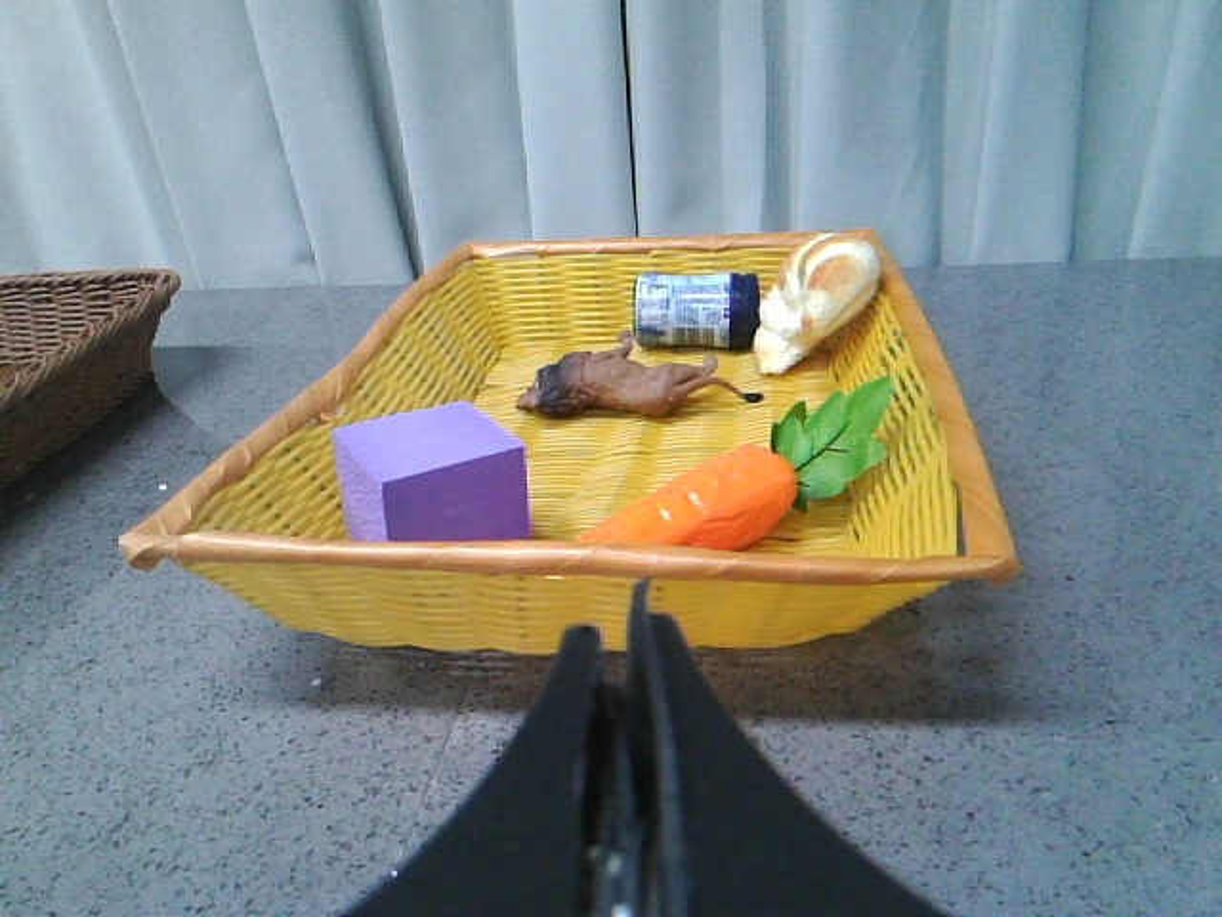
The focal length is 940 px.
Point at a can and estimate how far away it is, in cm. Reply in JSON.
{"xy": [684, 310], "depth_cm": 60.0}
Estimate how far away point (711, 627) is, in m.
0.322
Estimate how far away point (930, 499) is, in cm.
34.3
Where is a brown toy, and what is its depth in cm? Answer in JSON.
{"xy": [583, 381], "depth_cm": 53.0}
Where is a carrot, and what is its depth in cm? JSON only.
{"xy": [728, 501], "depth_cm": 36.7}
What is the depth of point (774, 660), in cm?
35.8
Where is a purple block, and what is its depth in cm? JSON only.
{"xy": [434, 472], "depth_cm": 33.6}
